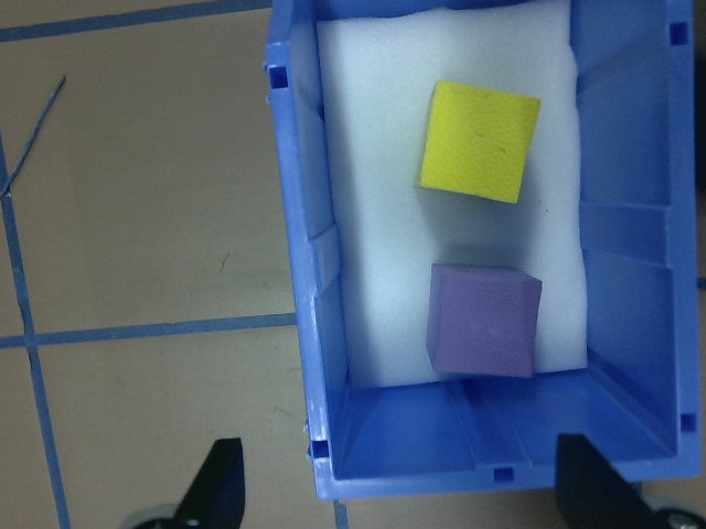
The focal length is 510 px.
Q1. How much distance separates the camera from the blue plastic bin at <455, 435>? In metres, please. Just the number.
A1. 0.306

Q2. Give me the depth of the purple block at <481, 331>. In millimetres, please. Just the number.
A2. 307

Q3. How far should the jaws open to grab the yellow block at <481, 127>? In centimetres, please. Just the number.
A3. 5.7

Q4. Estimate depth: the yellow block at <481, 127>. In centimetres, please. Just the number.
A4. 29.0

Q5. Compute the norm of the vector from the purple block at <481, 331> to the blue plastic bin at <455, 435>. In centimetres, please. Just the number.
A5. 6.5

